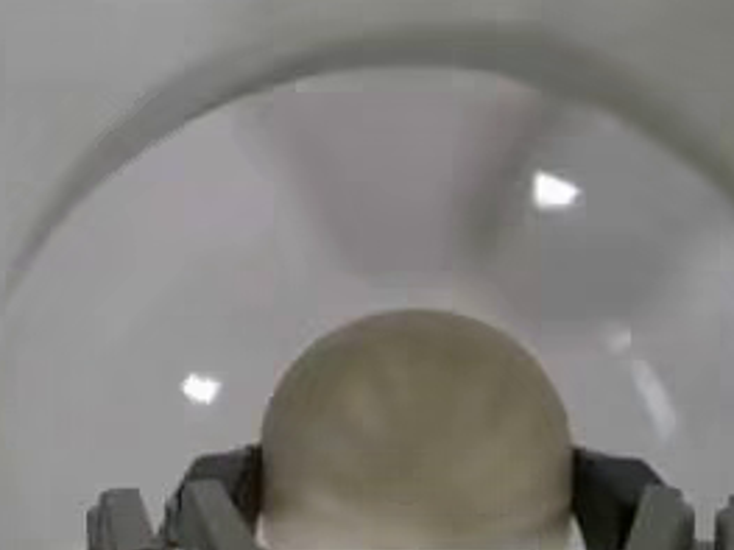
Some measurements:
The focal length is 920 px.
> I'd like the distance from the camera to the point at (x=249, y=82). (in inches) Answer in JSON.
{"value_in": 13.0}
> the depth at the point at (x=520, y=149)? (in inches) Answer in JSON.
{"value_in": 12.5}
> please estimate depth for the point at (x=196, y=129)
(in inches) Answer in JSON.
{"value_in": 12.2}
